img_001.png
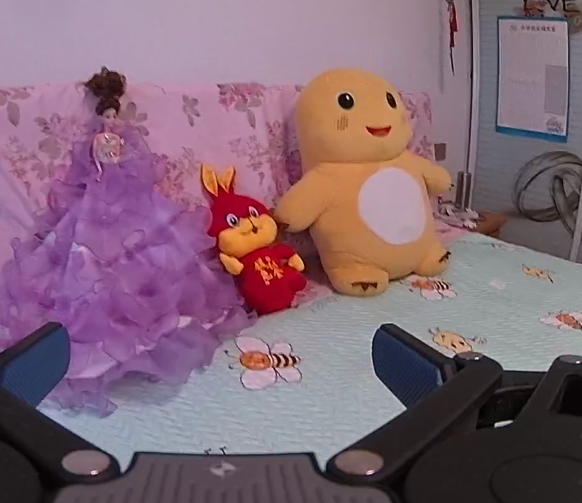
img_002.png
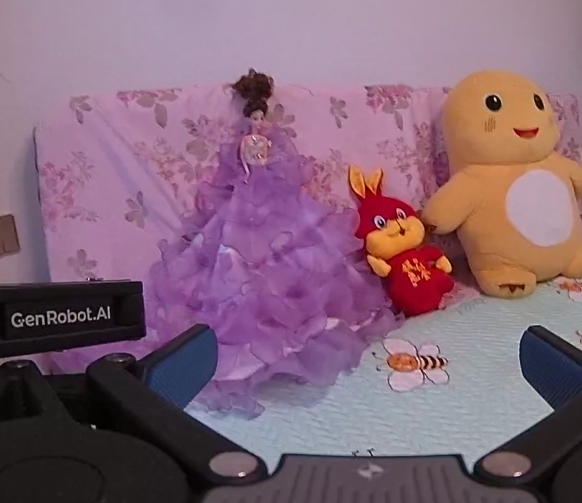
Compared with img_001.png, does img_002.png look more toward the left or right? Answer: left
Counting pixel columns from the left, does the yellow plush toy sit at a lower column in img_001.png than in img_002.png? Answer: yes
